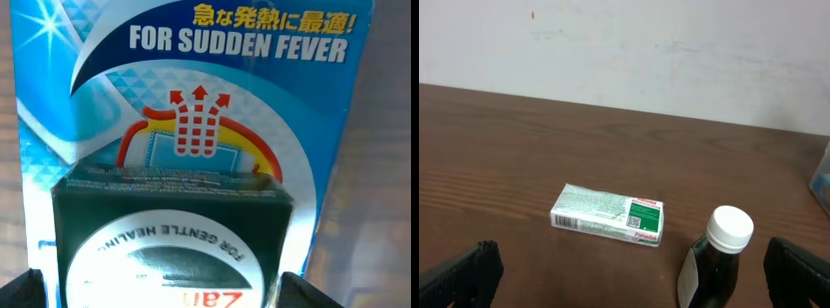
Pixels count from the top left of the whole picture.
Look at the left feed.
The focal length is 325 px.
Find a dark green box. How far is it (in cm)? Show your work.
Position in the image: (173, 239)
Endpoints: (58, 258), (280, 258)
Apparent size = 280 - 58 = 222 px
Physical size: about 5.9 cm
Depth = focal length * physical size / apparent size = 325 * 5.9 / 222 = 8.6 cm
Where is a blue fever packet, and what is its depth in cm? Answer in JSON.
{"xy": [193, 91], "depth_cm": 9.7}
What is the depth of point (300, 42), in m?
0.092
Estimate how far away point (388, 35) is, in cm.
12.0
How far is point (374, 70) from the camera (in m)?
0.124
